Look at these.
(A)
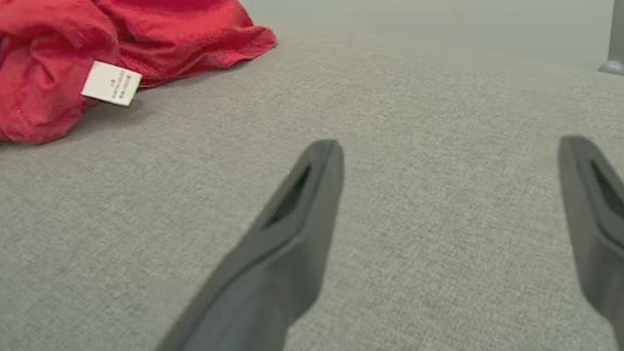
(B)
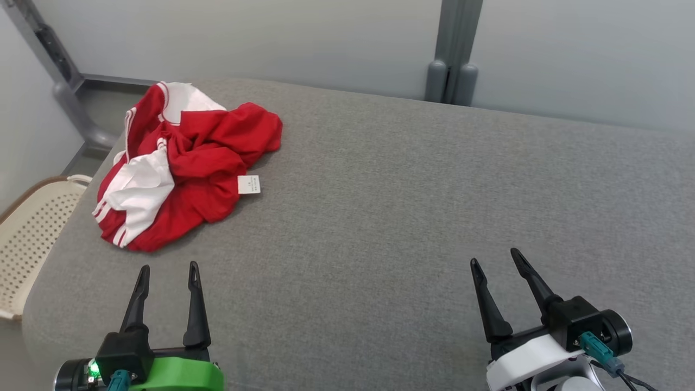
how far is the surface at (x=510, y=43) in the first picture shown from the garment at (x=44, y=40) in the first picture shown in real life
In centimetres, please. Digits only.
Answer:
59.3
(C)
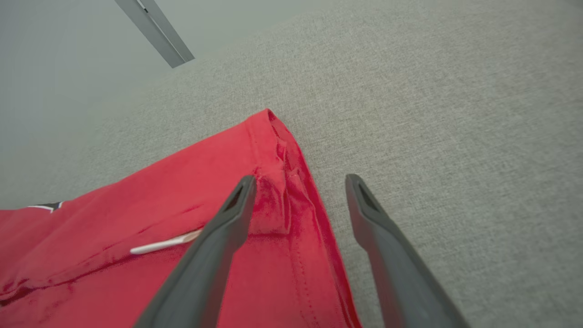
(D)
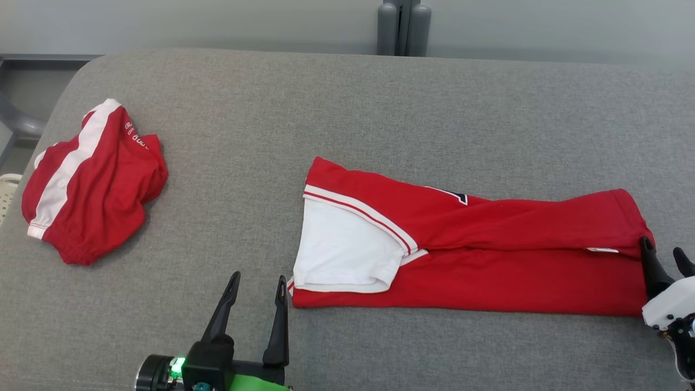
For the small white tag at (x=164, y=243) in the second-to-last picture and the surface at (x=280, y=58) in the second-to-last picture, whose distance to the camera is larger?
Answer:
surface at (x=280, y=58) in the second-to-last picture
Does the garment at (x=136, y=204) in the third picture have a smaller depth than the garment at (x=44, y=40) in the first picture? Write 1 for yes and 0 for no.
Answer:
1
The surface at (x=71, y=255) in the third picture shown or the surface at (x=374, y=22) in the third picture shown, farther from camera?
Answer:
surface at (x=374, y=22) in the third picture shown
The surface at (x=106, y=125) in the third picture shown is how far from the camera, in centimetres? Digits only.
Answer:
27.7
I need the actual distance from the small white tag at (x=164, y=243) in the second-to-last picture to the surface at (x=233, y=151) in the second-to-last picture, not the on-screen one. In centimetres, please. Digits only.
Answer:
6.9
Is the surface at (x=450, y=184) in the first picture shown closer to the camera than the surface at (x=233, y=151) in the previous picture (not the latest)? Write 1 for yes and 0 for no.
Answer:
0
